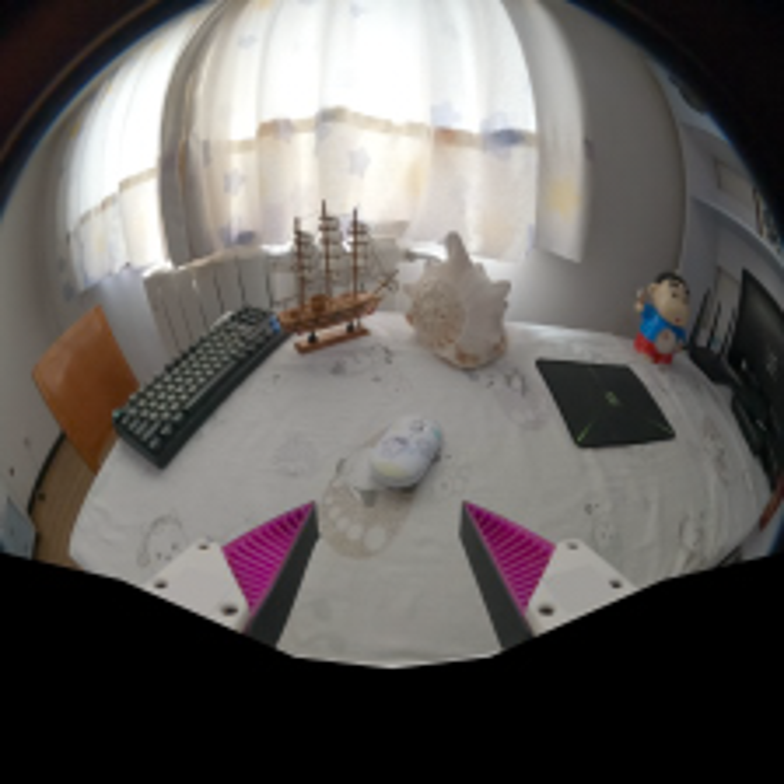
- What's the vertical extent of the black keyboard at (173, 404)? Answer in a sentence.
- The black keyboard at (173, 404) rises 4.4 cm from the tabletop.
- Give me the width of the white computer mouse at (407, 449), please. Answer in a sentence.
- For the white computer mouse at (407, 449), the width is 6.8 cm.
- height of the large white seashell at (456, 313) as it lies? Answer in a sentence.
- In this pose, the height of the large white seashell at (456, 313) is 14.6 cm.
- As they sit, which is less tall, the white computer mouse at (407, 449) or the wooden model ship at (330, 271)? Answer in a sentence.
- The one that's less tall is the white computer mouse.
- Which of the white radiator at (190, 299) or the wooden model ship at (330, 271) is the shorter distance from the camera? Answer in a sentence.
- Comparing the white radiator at (190, 299) with the wooden model ship at (330, 271), the nearer to the camera is the wooden model ship.
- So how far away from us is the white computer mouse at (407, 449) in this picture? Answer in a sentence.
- In camera coordinates, the white computer mouse at (407, 449) has a depth of 30.9 cm.
